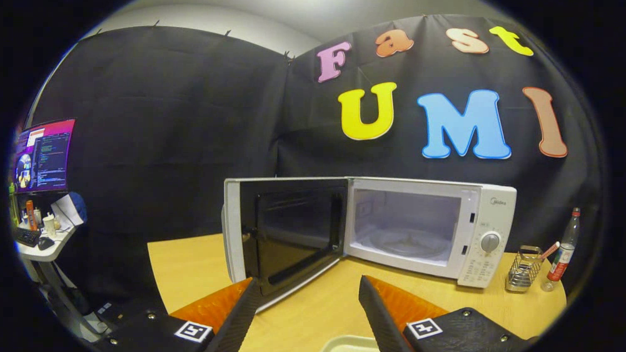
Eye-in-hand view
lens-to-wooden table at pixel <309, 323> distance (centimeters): 22.8
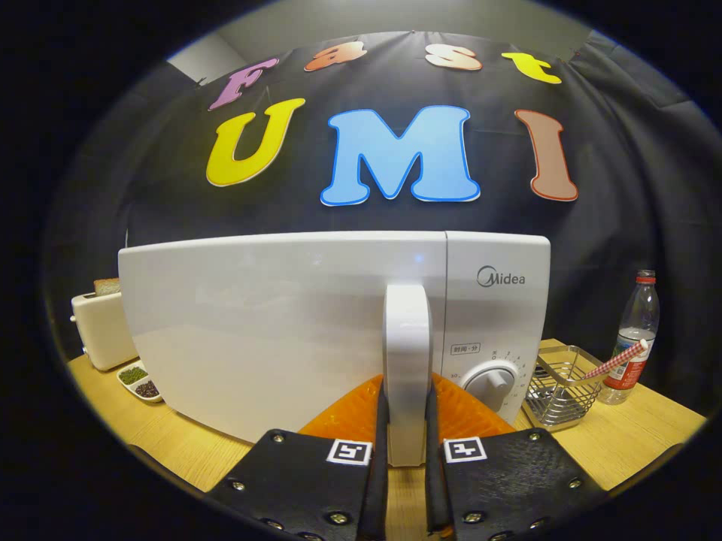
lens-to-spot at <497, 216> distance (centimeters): 41.6
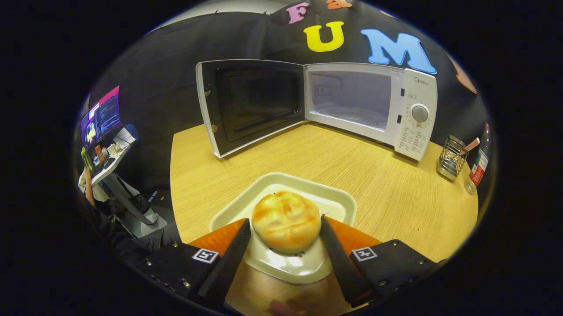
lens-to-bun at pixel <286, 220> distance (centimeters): 12.5
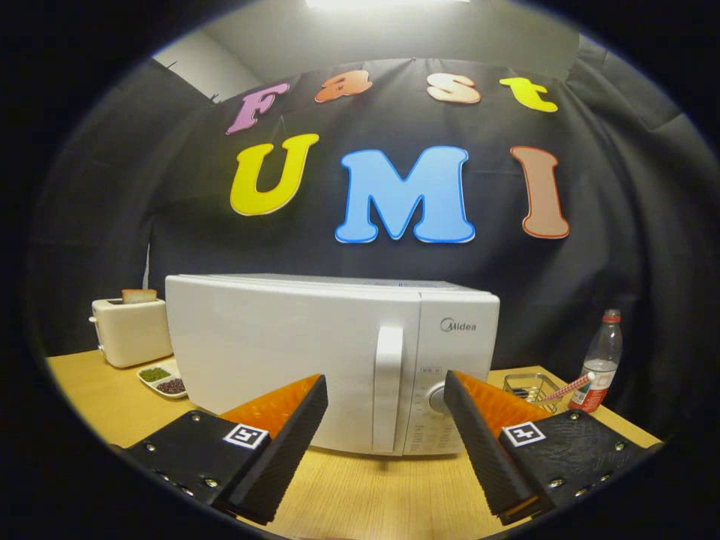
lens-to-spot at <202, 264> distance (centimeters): 67.2
